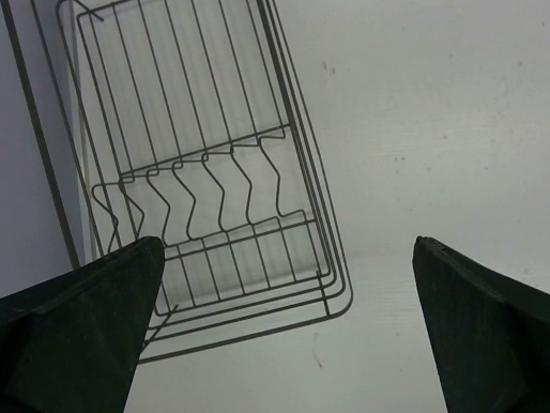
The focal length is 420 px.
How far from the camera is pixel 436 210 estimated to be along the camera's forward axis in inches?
18.07

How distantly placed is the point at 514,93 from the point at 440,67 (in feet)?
0.282

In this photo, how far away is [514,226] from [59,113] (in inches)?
21.59

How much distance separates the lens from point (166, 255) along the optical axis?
20.02 inches

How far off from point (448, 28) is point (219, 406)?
51.3 centimetres

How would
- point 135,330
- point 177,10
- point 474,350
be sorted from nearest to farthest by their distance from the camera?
point 474,350
point 135,330
point 177,10

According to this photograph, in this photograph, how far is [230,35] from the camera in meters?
0.489

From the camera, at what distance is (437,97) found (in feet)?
1.494

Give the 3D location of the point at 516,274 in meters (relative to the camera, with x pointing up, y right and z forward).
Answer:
(-0.076, 0.268, 0.447)

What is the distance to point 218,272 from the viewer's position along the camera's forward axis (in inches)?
19.59

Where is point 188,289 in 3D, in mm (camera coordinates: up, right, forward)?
(-98, -101, 504)

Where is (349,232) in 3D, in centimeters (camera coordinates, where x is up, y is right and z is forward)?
(-3.0, 8.5, 47.6)

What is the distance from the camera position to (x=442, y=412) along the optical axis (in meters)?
0.464

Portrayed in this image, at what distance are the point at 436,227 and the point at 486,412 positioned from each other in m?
0.396

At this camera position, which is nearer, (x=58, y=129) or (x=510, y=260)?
(x=510, y=260)

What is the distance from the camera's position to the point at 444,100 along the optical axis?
454 mm

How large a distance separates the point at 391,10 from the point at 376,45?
4.3 centimetres

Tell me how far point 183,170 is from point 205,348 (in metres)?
0.213

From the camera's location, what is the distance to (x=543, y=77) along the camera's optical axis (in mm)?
436

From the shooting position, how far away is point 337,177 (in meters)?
0.476

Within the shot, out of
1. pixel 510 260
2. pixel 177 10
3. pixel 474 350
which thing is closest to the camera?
pixel 474 350

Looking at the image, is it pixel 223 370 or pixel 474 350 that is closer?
pixel 474 350

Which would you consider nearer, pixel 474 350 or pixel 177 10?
pixel 474 350
